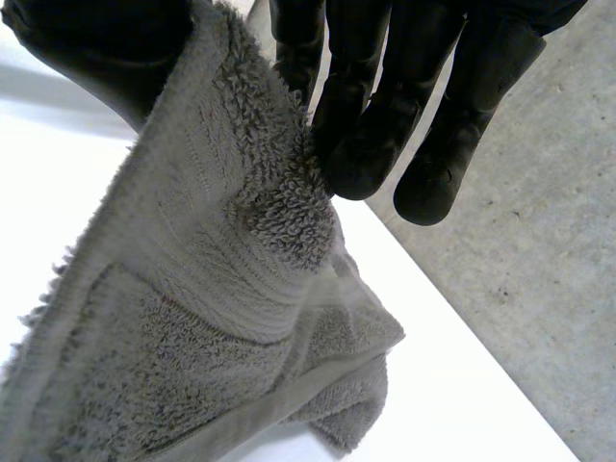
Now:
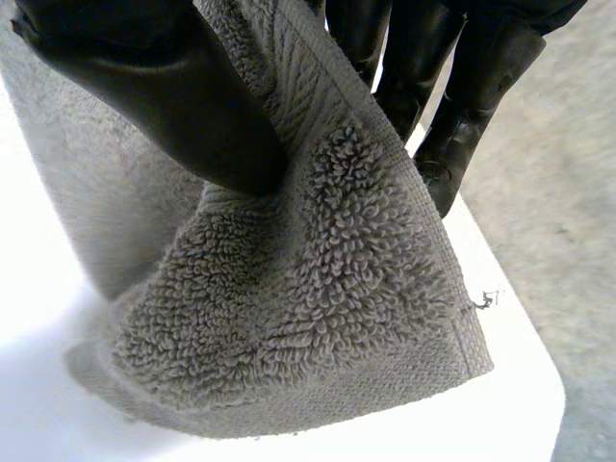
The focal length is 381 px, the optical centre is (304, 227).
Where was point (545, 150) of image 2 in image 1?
[593, 316]
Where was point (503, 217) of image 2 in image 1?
[565, 394]
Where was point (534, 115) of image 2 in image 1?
[568, 278]
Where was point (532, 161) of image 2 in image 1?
[581, 328]
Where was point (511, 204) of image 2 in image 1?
[570, 379]
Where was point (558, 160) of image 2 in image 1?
[613, 327]
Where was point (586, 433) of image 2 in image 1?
out of view
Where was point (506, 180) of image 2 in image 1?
[555, 350]
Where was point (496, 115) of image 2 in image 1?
[522, 278]
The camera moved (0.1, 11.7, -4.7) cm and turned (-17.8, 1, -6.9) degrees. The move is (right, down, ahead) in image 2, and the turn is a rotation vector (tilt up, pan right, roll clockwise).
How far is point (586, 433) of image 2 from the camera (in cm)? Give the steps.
Match in image 1: out of view, so can't triangulate
Estimated depth: about 60.7 cm
